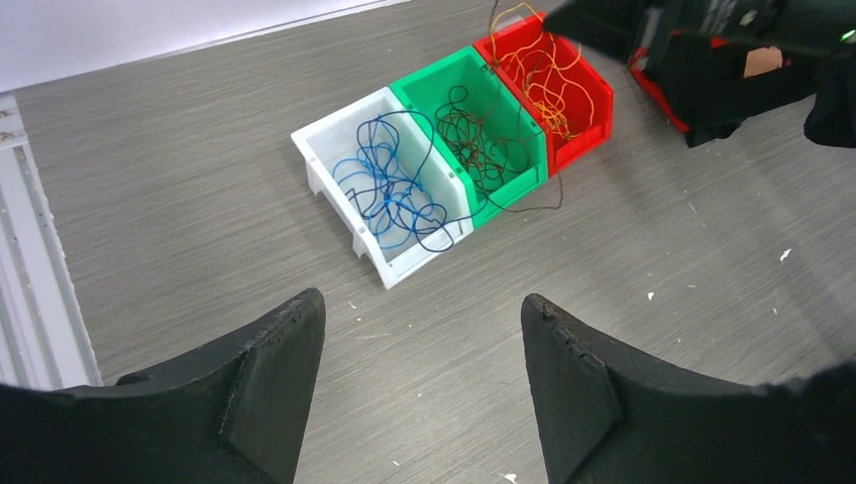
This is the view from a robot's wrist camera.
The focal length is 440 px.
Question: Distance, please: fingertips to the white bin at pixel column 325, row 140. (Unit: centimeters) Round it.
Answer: approx. 36 cm

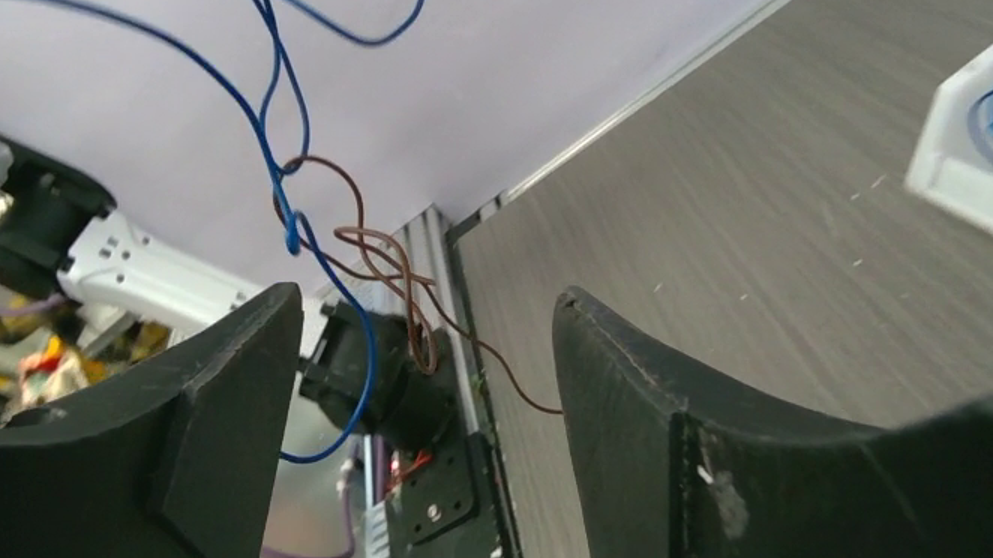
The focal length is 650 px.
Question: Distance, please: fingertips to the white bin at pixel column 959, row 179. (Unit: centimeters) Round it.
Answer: approx. 37 cm

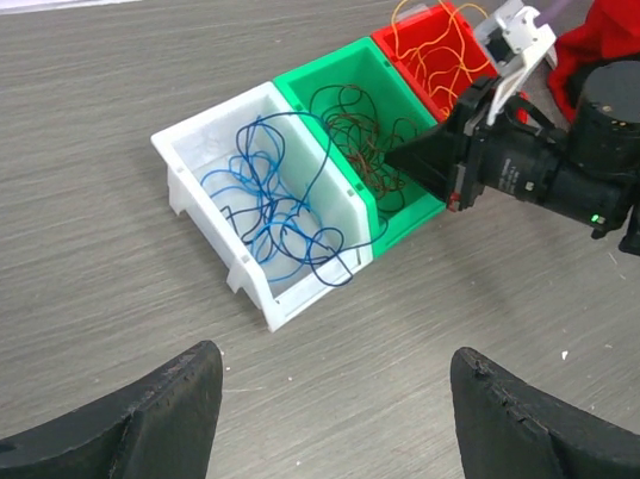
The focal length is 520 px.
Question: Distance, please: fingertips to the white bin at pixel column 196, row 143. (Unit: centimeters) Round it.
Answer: approx. 34 cm

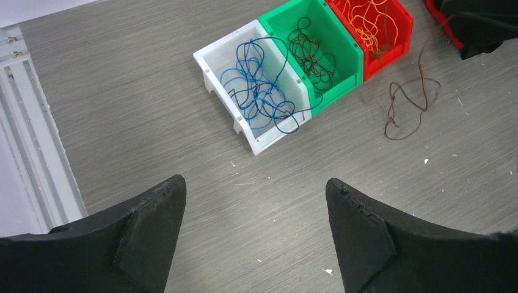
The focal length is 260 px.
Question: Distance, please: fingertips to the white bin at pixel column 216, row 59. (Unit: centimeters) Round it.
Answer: approx. 33 cm

